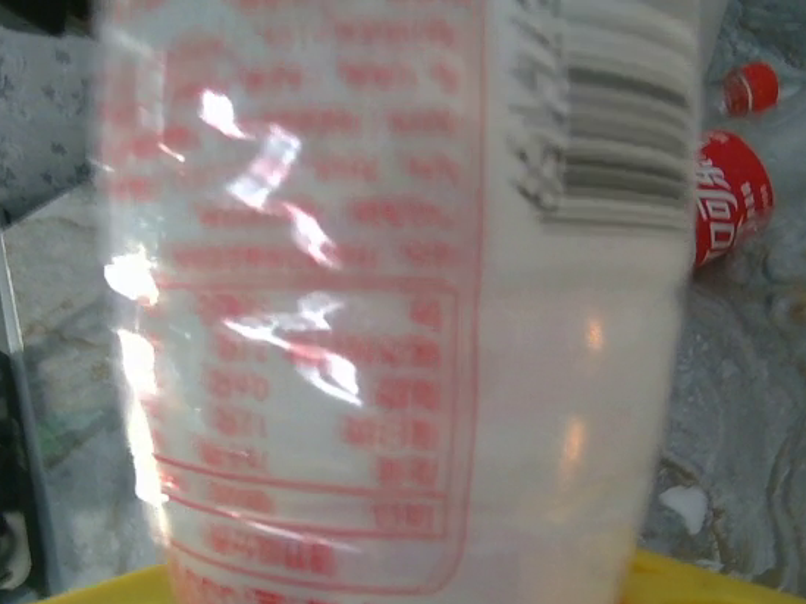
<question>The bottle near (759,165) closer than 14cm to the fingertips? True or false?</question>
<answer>False</answer>
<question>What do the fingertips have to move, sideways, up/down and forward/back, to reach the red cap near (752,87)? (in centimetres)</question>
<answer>From the current fingertip position, the red cap near (752,87) is reached by moving 20.1cm to the right, 7.1cm up and 29.2cm forward.</answer>
